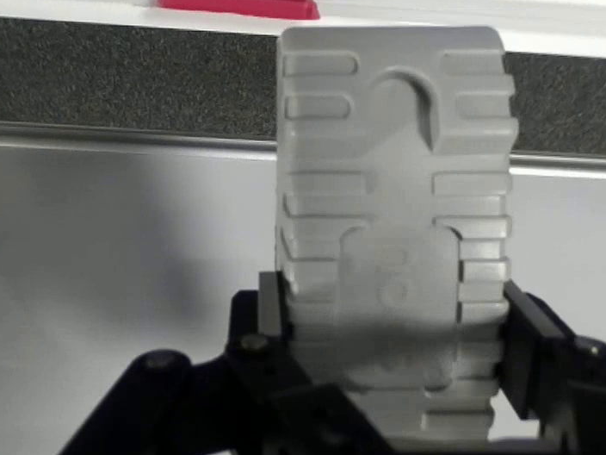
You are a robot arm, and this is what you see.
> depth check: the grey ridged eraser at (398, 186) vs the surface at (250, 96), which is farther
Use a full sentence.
Of the pair the grey ridged eraser at (398, 186) and the surface at (250, 96), the one farther out is the surface at (250, 96).
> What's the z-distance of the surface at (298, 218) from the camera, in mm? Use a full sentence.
The distance between the lens and the surface at (298, 218) is 145 mm.
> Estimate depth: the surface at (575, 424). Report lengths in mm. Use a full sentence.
Seen from the camera, the surface at (575, 424) lies at a depth of 100 mm.
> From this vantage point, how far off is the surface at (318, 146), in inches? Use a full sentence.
The distance between the lens and the surface at (318, 146) is 6 in.
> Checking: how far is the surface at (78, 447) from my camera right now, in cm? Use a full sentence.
The z-distance from the camera to the surface at (78, 447) is 9 cm.
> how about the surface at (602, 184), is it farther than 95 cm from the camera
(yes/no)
no
